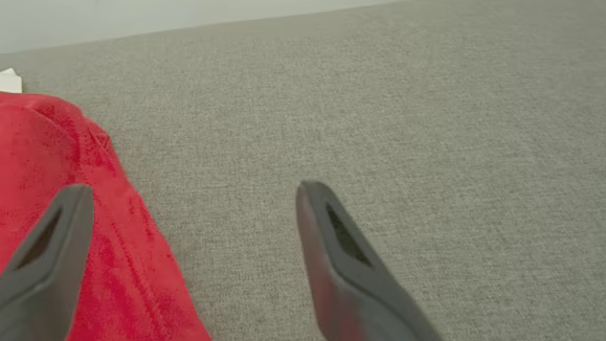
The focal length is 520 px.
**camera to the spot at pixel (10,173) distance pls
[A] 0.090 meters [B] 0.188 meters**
[B] 0.188 meters

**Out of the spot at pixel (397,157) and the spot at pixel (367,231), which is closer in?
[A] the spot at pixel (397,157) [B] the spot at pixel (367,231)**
[B] the spot at pixel (367,231)

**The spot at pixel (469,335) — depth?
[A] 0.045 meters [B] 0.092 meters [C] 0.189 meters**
[C] 0.189 meters

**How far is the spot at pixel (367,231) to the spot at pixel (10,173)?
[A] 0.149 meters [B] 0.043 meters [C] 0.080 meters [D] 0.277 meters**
[A] 0.149 meters

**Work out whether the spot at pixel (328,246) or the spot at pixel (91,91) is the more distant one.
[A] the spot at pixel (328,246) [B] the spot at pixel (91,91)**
[B] the spot at pixel (91,91)

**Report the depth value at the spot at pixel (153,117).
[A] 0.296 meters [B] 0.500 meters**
[A] 0.296 meters

